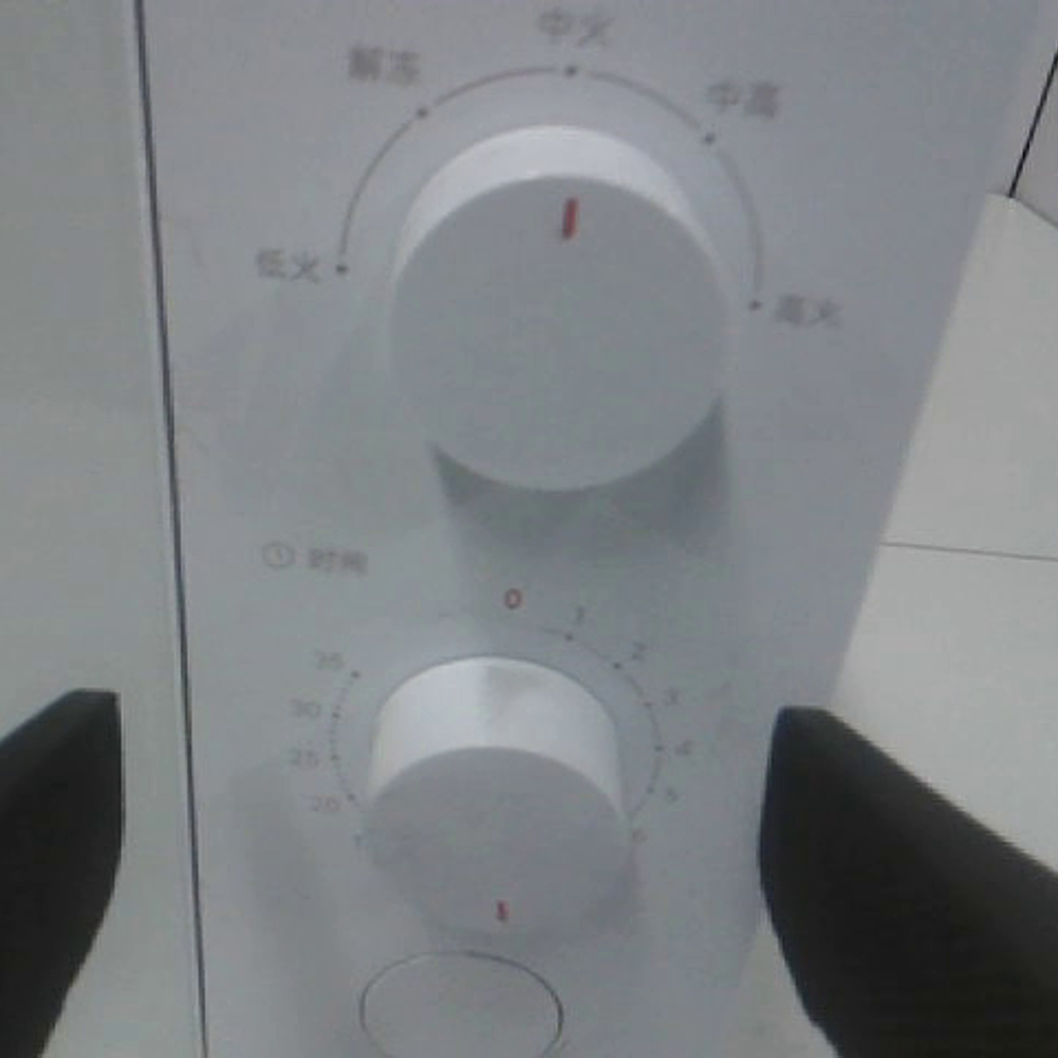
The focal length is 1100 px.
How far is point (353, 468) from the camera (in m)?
0.14
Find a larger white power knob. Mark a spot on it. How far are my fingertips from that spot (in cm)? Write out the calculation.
Where the fingertips would meet: pixel (458, 776), depth ≈ 12.0 cm
Larger white power knob: pixel (563, 307), depth ≈ 11.4 cm
Forward = object depth - fingertip depth = 11.4 - 12.0 = -0.6 cm
Right of the fingertips ≈ 1.1 cm
Down from the fingertips ≈ -5.0 cm
Straight-line distance = √(forward² + right² + down²) = √((-0.6)² + 1.1² + (-5.0)²) = 5.2 cm
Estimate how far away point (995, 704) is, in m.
0.36
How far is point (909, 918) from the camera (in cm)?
9.3
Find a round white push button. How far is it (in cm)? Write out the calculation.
Position in the image: (461, 1010)
Opposite edges: (362, 1003), (558, 1003)
Apparent span = 558 - 362 = 196 px
Real span ≈ 3.4 cm
Distance from the camera = focal length × real span / apparent span = 1100 × 3.4 / 196 = 19.1 cm
